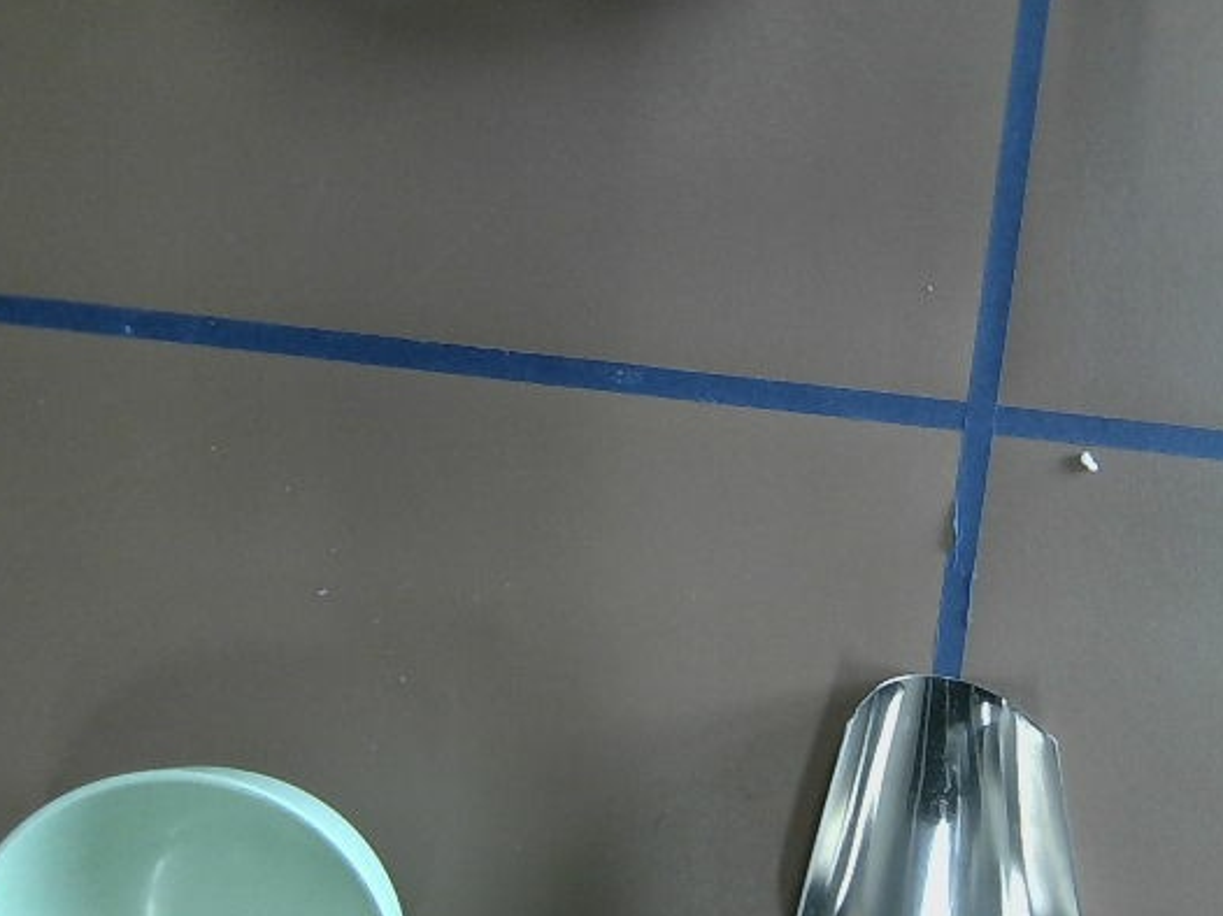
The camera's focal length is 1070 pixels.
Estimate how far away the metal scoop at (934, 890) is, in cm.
35.8
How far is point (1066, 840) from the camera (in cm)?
36.3
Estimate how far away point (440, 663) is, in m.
0.368
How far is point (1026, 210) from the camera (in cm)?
36.1
